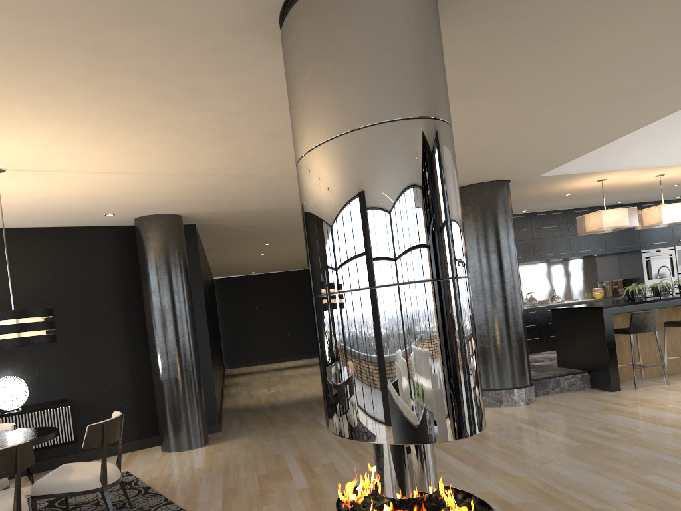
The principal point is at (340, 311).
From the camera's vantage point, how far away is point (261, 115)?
3.84 m

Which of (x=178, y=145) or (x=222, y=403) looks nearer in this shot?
(x=178, y=145)

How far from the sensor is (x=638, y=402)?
256 inches

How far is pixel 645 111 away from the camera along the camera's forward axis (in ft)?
15.8

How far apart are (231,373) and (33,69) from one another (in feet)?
44.4

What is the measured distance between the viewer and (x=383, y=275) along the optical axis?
85.5 inches

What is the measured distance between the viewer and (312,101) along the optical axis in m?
2.34

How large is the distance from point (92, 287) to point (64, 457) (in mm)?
1970

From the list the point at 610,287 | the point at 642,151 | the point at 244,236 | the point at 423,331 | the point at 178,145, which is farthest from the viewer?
the point at 610,287

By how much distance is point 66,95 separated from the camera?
10.4 ft

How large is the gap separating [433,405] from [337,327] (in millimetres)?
496

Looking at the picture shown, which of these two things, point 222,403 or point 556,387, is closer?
point 556,387

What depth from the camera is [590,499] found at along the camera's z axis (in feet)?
12.5

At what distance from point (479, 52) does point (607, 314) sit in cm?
500

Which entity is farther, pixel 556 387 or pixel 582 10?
pixel 556 387

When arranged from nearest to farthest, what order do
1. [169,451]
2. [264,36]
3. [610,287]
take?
[264,36], [169,451], [610,287]

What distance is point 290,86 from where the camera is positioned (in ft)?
8.27

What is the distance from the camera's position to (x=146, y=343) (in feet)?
23.7

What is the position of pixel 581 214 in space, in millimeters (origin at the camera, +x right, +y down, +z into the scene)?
(4386, -1768, 10680)

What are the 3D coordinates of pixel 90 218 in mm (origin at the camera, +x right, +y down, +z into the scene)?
(-2778, -1036, 6530)

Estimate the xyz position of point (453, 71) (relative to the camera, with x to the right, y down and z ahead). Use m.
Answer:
(0.67, -1.42, 3.47)

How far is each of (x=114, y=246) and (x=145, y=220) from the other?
68 cm

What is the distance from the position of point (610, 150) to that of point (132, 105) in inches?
240
